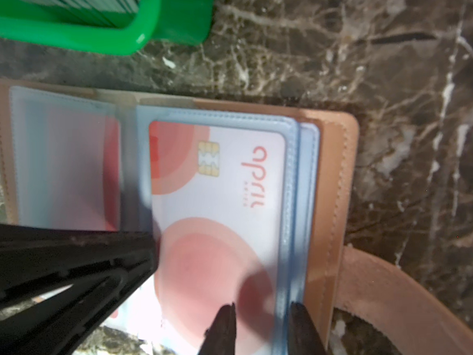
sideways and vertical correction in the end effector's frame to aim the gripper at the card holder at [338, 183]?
Right: 0.025 meters, then up: 0.042 meters.
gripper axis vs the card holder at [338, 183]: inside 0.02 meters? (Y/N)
N.
